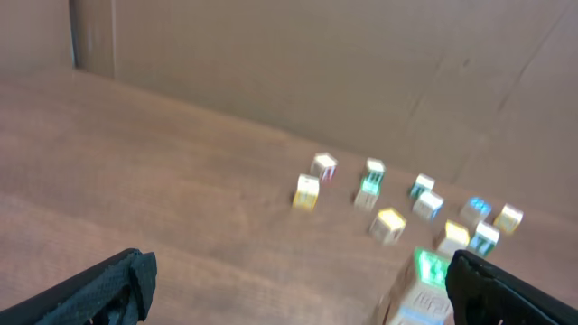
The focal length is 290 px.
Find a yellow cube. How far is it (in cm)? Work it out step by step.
Location: (508, 219)
Edge pixels: (501, 229), (515, 208)
Size in the image = √((515 − 501)² + (229 − 208)²) = 25 px
True size ≈ 4.4 cm
Depth = focal length × true size / size in the image = 290 × 4.4 / 25 = 51.0 cm
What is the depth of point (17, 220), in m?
0.28
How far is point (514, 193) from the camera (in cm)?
62.1
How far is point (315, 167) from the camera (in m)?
0.49
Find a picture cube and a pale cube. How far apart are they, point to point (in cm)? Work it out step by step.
Picture cube: pixel (386, 229), depth ≈ 38.8 cm
Pale cube: pixel (323, 165), depth ≈ 48.0 cm
Gap across the image ≈ 11.1 cm
Depth gap = 48.0 − 38.8 = 9.2 cm
Straight-line distance = √(gap across the image² + depth gap²) = √(11.1² + 9.2²) = 14.4 cm
